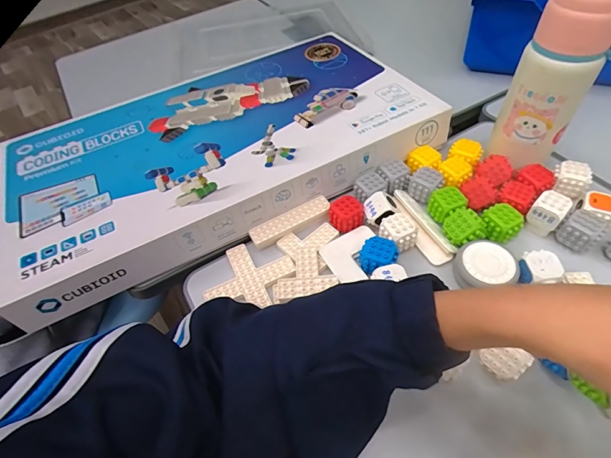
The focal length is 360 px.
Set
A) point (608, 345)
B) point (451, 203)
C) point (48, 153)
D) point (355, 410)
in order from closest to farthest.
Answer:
point (608, 345), point (355, 410), point (451, 203), point (48, 153)

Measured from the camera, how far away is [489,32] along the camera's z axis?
1.907ft

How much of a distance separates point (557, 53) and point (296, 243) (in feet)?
1.050

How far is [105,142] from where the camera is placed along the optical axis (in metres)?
0.475

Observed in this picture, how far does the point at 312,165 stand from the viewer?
417 millimetres

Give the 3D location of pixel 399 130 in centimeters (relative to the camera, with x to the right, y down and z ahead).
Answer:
(11.5, -12.1, 44.5)

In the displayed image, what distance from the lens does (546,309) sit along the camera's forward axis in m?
0.173

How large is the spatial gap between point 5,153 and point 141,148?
18.1 centimetres

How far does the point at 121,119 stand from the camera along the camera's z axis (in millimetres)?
503

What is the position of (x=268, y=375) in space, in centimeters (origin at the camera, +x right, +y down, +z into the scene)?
(-2.4, 9.7, 23.7)

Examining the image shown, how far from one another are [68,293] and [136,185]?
5.32 inches

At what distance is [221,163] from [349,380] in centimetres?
30.5

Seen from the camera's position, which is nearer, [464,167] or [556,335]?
[556,335]

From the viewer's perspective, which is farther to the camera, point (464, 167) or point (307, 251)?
point (464, 167)

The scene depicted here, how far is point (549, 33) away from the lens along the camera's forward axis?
35.3 cm

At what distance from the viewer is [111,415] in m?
0.216

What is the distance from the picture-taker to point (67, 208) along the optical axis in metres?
0.401

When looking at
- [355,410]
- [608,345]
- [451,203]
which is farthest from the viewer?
[451,203]

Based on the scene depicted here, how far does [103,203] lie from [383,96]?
0.377 m

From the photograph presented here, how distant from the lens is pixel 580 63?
0.357 m

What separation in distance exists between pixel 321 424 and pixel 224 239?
0.237 metres

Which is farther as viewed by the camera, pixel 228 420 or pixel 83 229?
pixel 83 229

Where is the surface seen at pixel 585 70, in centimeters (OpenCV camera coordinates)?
(27.3, -15.5, 35.9)
